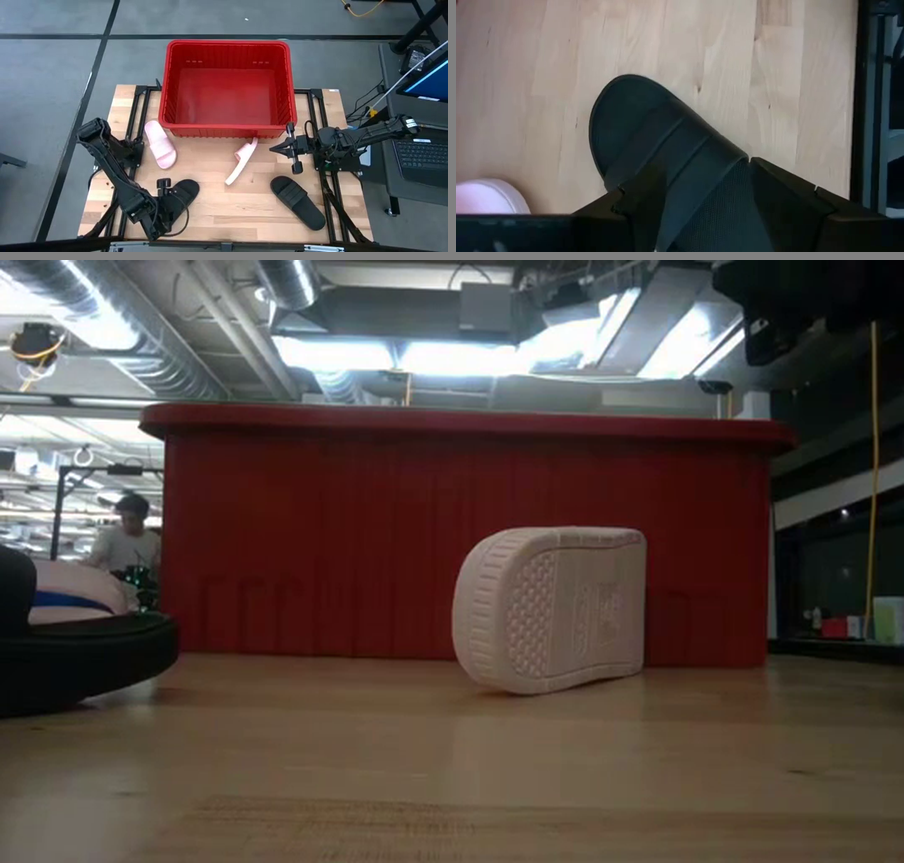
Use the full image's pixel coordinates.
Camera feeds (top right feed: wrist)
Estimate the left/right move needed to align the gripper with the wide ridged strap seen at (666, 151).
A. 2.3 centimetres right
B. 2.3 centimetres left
B.
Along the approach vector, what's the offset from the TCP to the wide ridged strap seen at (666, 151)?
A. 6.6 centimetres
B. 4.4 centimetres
A.
